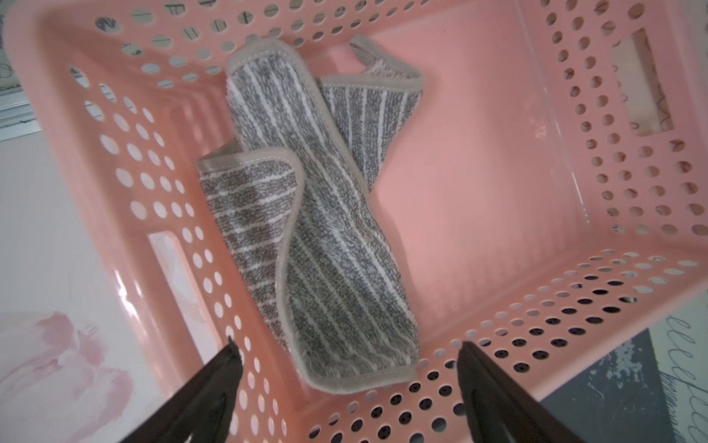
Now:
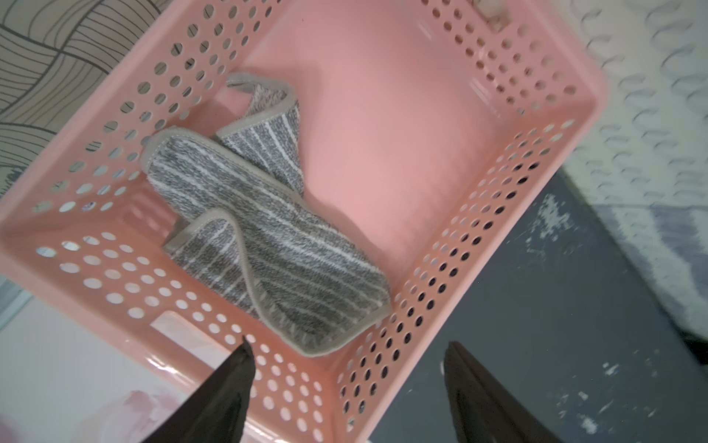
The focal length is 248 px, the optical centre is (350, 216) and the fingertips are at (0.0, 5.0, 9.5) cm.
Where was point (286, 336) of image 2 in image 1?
[293, 341]
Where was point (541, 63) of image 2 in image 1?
[679, 189]
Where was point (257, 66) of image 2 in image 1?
[383, 45]
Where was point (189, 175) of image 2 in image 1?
[270, 103]
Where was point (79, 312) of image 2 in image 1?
[77, 165]
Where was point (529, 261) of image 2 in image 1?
[586, 398]
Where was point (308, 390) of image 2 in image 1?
[274, 427]
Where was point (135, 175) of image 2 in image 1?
[214, 71]
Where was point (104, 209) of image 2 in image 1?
[161, 86]
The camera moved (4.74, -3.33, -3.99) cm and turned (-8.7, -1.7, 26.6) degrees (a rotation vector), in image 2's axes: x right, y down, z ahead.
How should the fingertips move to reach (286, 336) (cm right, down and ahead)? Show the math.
In image 1: (293, 341)
Lens distortion: small
Without the rotation = (293, 341) rotated by (8.7, 1.7, -26.6) degrees = (353, 307)
Disparity in x = 353 − 286 = 67 px
Pixels from centre = 353 − 350 = 3 px
Depth = (focal length × move right − pixels from centre × move ahead) / disparity = (248 × 4.74 − 3 × (-3.99)) / 67 = (1175.52 − (-11.97)) / 67 = 1187.49 / 67 = 17.7 cm
Right of the camera ≈ -4.6 cm
Down from the camera ≈ 8.1 cm
From the fingertips = (right, down, depth) − fingertips = (-4.6, 8.1, 17.7) − (0.0, 5.0, 9.5) = (-4.6, 3.1, 8.2) cm
Would the fingertips close on that exact spot? no
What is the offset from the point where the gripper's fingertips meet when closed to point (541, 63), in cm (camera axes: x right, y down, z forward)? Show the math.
In image 1: (679, 189)
Lens distortion: small
Without the rotation = (679, 189) rotated by (8.7, 1.7, -26.6) degrees = (665, -17)
Disparity in x = 665 − 541 = 124 px
Pixels from centre = 665 − 350 = 315 px
Depth = (focal length × move right − pixels from centre × move ahead) / disparity = (248 × 4.74 − 315 × (-3.99)) / 124 = (1175.52 − (-1256.85)) / 124 = 2432.37 / 124 = 19.6 cm
Right of the camera ≈ 15.2 cm
Down from the camera ≈ -11.3 cm
From the fingertips = (right, down, depth) − fingertips = (15.2, -11.3, 19.6) − (0.0, 5.0, 9.5) = (15.2, -16.3, 10.1) cm
Would the fingertips close on that exact spot? no
